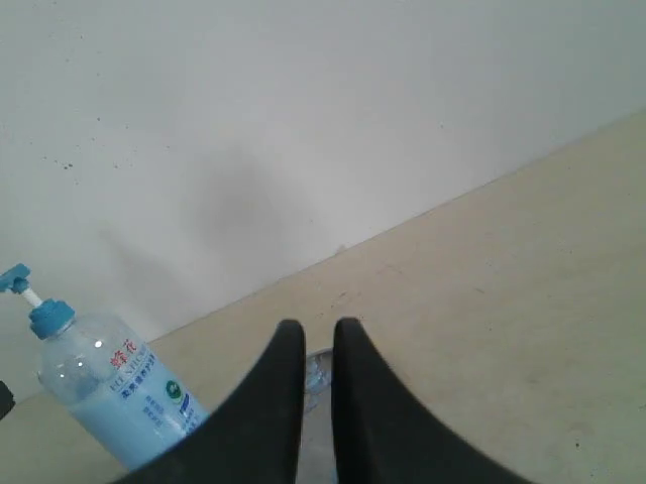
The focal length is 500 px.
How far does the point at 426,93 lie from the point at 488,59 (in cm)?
7.9

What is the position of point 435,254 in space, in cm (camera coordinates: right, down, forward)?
(13.7, 4.1, 59.9)

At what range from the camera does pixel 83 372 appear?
0.431m

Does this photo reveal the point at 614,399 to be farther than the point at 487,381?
No

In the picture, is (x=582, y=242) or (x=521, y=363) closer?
(x=521, y=363)

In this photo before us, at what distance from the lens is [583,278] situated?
429mm

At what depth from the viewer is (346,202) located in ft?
2.309

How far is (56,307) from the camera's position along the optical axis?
1.441 feet

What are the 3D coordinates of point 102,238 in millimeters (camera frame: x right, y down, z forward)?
(-341, 28, 779)

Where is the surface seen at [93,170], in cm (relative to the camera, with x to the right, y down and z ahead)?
(-33.1, -7.2, 72.6)

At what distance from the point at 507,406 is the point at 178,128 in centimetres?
52.7

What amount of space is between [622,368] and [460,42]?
40.1 cm

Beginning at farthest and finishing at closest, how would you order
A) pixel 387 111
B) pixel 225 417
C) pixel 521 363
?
pixel 387 111, pixel 521 363, pixel 225 417

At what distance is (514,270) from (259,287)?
42.2 centimetres

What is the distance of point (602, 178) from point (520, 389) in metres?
0.285

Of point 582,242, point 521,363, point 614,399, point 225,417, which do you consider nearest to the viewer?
point 225,417

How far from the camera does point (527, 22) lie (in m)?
0.573

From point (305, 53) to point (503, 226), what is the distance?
0.314m

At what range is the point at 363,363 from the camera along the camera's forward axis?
0.308 feet

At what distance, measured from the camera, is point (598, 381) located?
339mm

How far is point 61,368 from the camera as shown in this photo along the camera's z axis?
1.404 ft

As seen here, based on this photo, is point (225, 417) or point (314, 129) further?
point (314, 129)

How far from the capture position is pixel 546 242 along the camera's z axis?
500 mm
